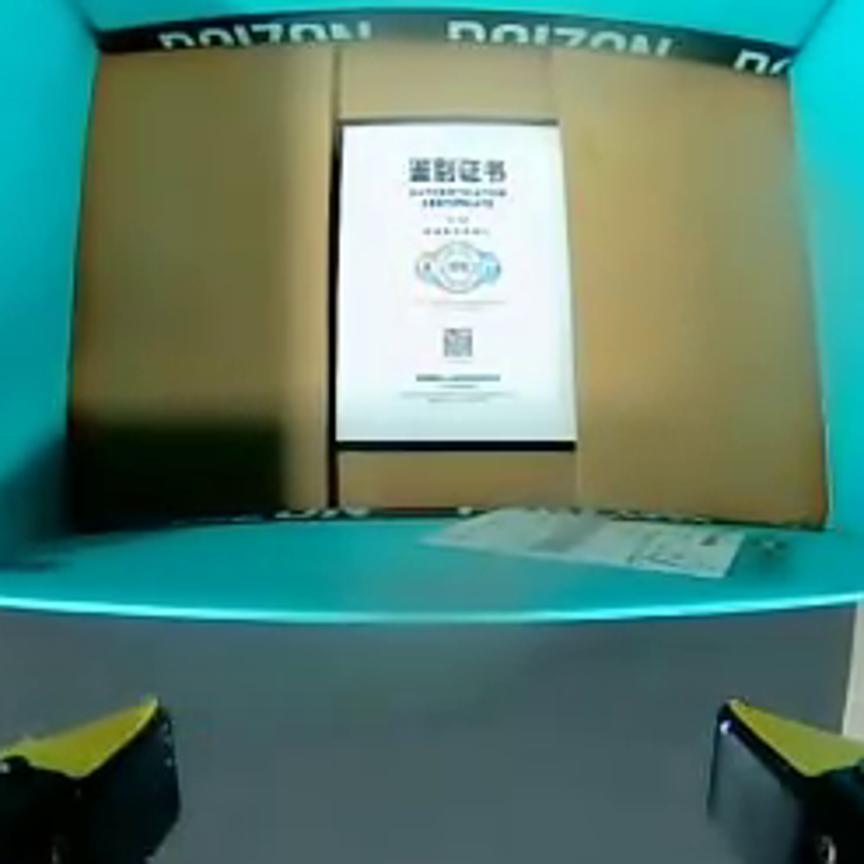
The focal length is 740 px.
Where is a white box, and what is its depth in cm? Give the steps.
Position in the image: (456, 337)
Endpoints: (337, 285), (568, 285)
Span in pixels = 568 - 337 = 231 px
True span: about 11.2 cm
Distance = focal length * true span / span in pixels = 740 * 11.2 / 231 = 35.9 cm
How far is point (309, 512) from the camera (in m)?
0.35
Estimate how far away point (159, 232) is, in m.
0.34
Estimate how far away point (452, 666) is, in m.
0.35
